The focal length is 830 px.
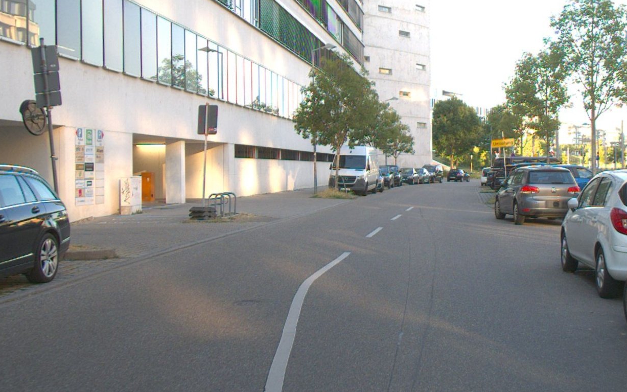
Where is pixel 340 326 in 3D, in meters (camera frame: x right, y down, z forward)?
(0.27, 1.20, 8.02)

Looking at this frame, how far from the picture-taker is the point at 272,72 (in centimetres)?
4390

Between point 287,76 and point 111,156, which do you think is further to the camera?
point 287,76

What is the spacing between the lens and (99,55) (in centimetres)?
2366

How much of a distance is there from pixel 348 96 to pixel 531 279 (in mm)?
28239

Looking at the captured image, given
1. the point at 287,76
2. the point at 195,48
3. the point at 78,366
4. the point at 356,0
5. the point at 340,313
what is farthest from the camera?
the point at 356,0

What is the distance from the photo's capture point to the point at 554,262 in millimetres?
13159

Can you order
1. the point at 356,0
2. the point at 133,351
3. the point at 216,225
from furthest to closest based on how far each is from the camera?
the point at 356,0 → the point at 216,225 → the point at 133,351

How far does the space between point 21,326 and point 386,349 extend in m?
3.76

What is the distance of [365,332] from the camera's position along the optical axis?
7.75 m

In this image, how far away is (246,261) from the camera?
13.6 meters

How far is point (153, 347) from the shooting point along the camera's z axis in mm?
7218

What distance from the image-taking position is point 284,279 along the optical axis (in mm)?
11408

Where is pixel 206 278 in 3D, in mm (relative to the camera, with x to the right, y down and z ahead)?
(-1478, 1084, 11665)

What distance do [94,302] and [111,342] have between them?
7.43 feet

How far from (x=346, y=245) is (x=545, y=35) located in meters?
14.6

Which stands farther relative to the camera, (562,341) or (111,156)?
(111,156)

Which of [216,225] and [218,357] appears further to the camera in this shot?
[216,225]

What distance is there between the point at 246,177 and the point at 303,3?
1680 centimetres

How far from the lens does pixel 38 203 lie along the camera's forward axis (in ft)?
35.7

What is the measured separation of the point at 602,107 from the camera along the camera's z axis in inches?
1020

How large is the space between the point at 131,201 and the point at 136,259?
11.3m

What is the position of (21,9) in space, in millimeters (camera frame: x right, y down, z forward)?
(-6780, -4141, 19634)
